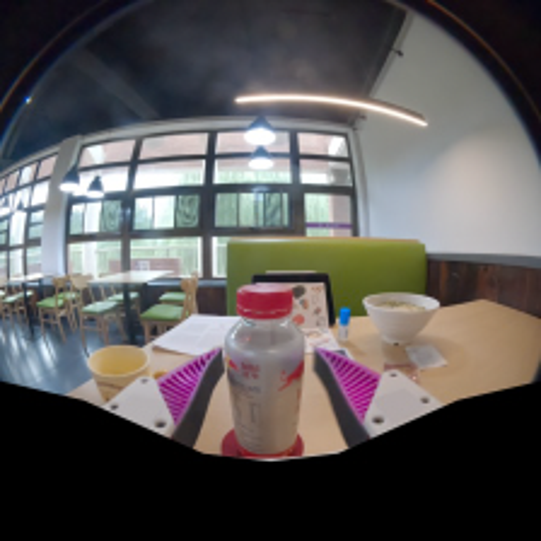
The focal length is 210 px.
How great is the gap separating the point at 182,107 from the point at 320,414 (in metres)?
3.699

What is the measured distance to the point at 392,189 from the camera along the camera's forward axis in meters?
1.907

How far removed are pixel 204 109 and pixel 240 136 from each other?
2.606 ft

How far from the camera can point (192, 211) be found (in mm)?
2864

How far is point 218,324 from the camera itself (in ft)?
2.022

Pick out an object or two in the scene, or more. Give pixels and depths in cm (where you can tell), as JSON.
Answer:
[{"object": "table", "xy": [472, 351]}, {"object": "white bowl", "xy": [402, 315], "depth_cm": 35.1}, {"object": "capped water bottle", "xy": [264, 363]}]

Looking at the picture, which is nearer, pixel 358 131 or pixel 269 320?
pixel 269 320

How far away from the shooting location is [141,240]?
2.779 m

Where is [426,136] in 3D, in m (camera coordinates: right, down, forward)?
(1.270, -1.092, 1.073)

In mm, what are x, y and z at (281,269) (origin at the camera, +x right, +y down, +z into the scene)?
(54, 0, 1193)

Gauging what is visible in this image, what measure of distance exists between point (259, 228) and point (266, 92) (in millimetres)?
2087

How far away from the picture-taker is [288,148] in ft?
9.691

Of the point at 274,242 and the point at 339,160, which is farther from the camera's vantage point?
the point at 339,160

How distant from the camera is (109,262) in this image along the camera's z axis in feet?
8.709

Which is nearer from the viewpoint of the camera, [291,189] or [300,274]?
[300,274]

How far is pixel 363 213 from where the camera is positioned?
283.5 centimetres

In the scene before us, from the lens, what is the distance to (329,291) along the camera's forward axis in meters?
0.627

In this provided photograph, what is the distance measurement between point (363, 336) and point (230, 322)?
15.59 inches
